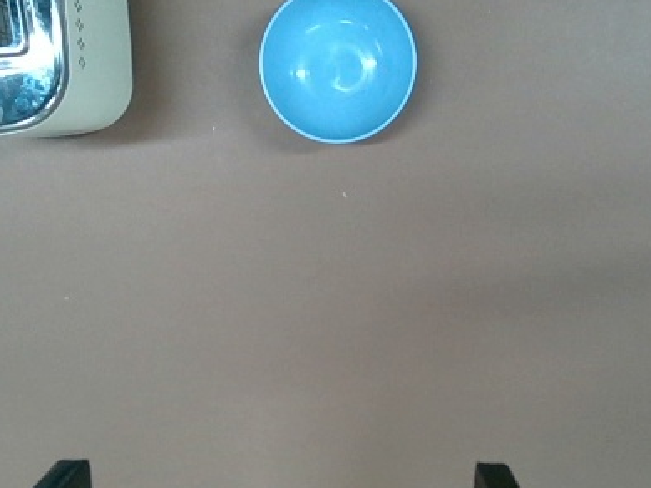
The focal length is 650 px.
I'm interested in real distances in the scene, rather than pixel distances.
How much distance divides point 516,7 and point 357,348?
0.358m

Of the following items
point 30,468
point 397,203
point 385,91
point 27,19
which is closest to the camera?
point 27,19

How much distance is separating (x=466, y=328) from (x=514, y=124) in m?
0.204

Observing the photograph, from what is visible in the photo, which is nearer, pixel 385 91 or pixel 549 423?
pixel 385 91

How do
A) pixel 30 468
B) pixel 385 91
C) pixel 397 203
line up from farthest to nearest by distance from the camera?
pixel 30 468 > pixel 397 203 > pixel 385 91

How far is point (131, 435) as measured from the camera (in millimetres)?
668

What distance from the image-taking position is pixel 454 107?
61.7 cm

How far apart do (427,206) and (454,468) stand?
0.276 m

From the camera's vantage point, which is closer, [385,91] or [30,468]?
[385,91]

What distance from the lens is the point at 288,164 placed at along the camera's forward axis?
0.628 metres

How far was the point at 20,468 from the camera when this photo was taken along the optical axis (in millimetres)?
675

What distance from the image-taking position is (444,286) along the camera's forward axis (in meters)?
0.641

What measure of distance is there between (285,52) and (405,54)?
107 millimetres

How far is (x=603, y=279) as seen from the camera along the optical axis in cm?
63.8

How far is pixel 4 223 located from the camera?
0.636 m

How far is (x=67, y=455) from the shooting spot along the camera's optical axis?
0.673 metres

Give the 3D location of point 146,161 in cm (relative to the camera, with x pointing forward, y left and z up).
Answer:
(62.7, 17.3, 8.0)

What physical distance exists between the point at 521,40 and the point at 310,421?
0.426 meters

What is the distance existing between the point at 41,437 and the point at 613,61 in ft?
2.234

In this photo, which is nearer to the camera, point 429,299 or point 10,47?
point 10,47

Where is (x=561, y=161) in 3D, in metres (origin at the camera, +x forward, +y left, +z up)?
(0.621, -0.225, 0.079)

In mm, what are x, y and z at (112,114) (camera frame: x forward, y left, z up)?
(569, 186, 113)

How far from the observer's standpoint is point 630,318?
2.110ft
